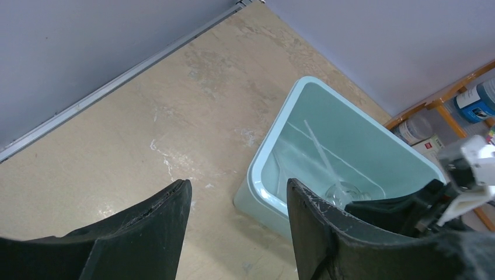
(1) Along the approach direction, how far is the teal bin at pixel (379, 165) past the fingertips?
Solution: About 18.7 cm, forward only.
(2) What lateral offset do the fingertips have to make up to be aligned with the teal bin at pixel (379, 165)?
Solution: Roughly 23.8 cm to the right for the teal bin at pixel (379, 165).
